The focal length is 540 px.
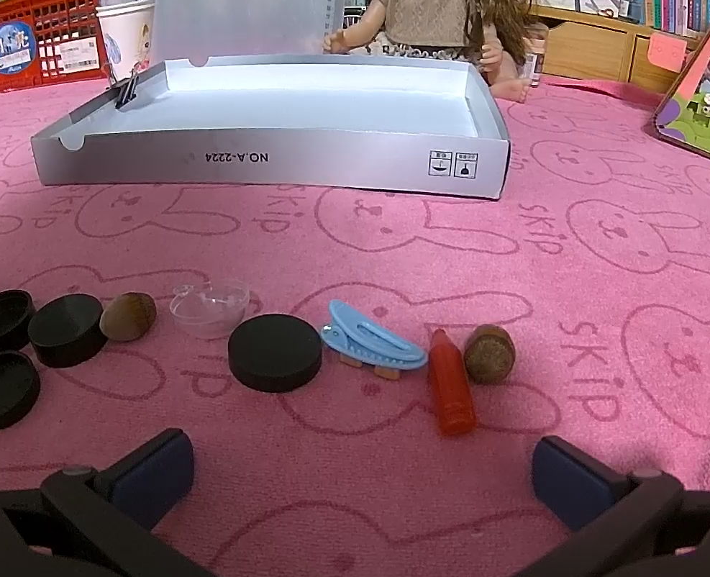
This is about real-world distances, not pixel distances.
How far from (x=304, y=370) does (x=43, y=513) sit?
10.7 centimetres

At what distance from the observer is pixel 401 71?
1.504 ft

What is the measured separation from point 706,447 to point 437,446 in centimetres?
9.7

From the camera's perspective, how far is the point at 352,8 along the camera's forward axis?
0.521 m

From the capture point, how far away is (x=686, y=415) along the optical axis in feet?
0.534

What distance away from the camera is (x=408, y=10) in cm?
49.2

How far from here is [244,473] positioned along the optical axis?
148mm

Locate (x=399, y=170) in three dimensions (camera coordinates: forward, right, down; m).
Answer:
(0.286, 0.024, -0.064)

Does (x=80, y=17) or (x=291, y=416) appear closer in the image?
(x=291, y=416)

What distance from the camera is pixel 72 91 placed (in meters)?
0.547

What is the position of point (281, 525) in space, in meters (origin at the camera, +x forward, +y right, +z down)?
(0.135, -0.020, 0.064)

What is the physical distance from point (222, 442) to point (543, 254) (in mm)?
173

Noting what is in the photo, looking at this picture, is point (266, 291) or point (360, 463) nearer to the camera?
point (360, 463)

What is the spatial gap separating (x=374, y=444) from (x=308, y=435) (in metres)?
0.021

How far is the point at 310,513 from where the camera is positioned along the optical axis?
0.138m

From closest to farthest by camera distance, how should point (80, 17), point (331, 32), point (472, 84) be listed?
point (472, 84) < point (331, 32) < point (80, 17)

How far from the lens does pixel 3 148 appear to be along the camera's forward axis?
1.265 feet

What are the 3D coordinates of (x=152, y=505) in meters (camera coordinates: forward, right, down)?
(0.107, -0.046, 0.048)

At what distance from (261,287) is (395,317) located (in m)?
0.057

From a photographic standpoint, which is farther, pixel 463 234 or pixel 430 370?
pixel 463 234

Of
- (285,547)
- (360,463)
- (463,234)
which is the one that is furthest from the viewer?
(463,234)

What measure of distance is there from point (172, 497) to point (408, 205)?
203mm

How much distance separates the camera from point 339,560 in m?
0.126
